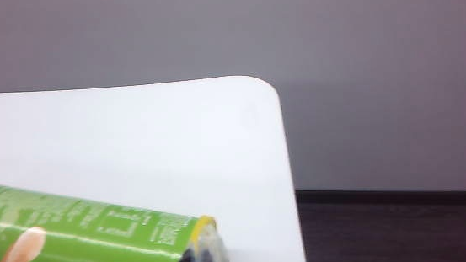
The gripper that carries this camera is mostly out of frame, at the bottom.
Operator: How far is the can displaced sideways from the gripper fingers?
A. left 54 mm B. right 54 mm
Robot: A. left 54 mm
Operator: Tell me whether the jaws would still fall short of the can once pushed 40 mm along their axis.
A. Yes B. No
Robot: A. Yes
